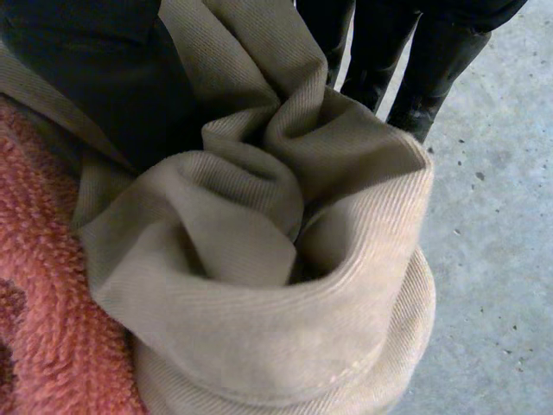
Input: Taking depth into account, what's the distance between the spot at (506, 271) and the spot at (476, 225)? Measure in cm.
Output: 7.8 centimeters
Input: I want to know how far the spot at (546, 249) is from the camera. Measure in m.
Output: 0.450 meters
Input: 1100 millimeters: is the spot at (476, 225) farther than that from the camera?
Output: No
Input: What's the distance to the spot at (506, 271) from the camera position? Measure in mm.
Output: 466 millimeters
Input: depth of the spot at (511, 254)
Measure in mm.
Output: 460 millimeters
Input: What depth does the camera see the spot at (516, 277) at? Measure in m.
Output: 0.464 meters
